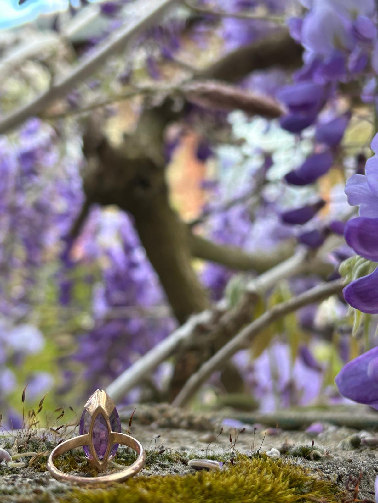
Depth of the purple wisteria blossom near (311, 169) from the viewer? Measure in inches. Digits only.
10.9

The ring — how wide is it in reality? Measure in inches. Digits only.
0.7

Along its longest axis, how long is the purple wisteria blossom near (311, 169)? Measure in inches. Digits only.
0.7

